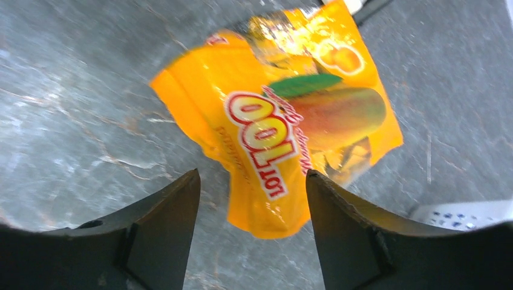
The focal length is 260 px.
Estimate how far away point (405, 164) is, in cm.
31.9
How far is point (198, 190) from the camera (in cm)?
14.4
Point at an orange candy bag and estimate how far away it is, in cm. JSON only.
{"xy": [271, 93], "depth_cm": 15.8}
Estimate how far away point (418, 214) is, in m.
0.312
